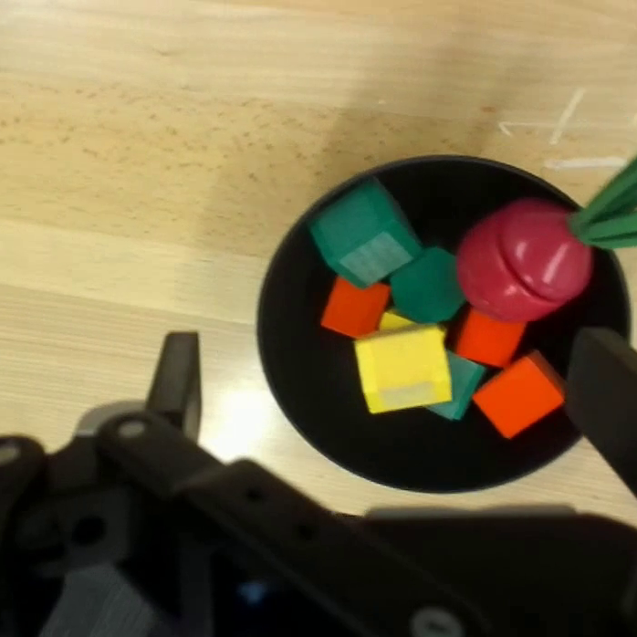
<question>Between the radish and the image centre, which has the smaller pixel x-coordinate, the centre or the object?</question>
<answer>the centre</answer>
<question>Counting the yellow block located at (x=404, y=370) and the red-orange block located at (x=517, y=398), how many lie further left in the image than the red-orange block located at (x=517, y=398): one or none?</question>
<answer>one</answer>
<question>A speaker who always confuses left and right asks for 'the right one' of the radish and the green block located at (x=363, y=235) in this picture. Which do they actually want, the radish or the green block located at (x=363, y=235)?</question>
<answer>the green block</answer>
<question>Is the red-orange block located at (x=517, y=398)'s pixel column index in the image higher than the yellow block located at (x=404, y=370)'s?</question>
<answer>yes</answer>
